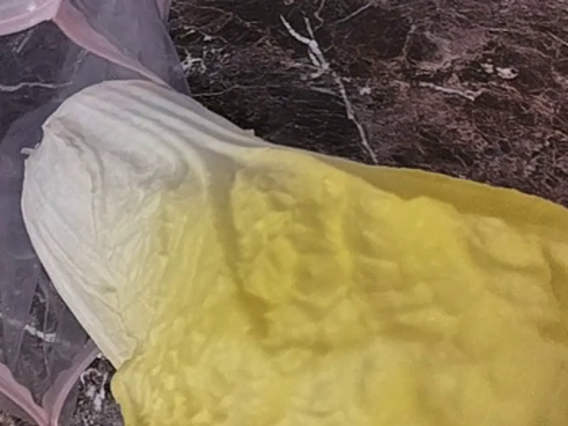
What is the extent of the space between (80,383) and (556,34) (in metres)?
0.449

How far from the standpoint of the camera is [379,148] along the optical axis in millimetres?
309

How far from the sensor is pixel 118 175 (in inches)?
4.36

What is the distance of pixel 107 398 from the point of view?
28.4 cm

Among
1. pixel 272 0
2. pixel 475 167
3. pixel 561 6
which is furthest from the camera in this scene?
pixel 272 0

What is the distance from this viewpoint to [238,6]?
400mm

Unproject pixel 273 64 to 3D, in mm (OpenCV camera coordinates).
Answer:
(-7, -120, 361)

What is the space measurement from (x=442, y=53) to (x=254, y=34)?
15.9 centimetres

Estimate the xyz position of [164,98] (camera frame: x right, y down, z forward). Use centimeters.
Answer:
(-3.6, -3.5, 13.3)

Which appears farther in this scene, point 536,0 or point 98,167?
point 536,0

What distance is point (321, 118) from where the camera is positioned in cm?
33.0

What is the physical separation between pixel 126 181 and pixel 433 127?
24.9cm

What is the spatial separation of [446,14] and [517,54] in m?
0.068

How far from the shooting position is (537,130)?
286 mm

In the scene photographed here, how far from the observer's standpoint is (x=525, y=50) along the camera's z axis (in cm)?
31.1

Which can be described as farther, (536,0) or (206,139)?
(536,0)

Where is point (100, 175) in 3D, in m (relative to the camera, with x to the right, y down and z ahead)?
(-0.048, -0.010, 0.114)

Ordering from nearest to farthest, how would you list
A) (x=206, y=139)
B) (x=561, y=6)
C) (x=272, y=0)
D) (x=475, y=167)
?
(x=206, y=139)
(x=475, y=167)
(x=561, y=6)
(x=272, y=0)

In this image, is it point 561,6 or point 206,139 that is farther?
point 561,6

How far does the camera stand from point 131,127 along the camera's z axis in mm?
122

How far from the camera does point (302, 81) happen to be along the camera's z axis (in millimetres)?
346

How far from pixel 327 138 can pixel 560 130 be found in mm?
167

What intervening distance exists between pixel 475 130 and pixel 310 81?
0.421 ft
